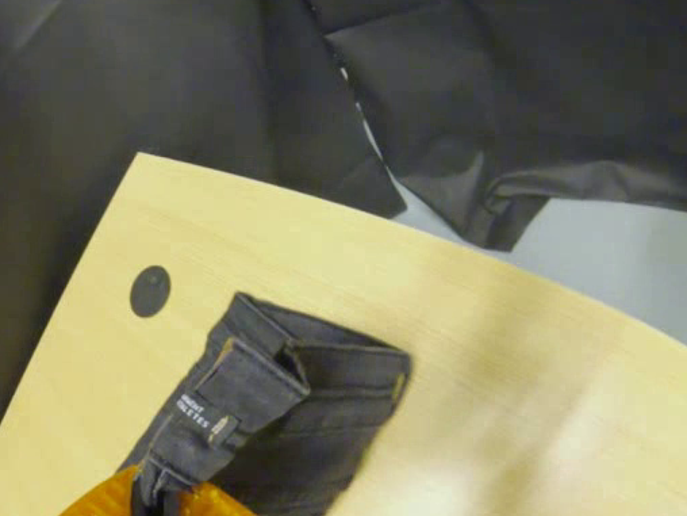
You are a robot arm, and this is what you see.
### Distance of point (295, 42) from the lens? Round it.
About 61 cm from the camera.

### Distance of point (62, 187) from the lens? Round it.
About 42 cm from the camera.

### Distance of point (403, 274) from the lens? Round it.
About 31 cm from the camera.

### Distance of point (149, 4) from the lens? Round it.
About 41 cm from the camera.

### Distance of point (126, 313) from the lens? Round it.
About 40 cm from the camera.

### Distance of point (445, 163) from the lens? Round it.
About 95 cm from the camera.

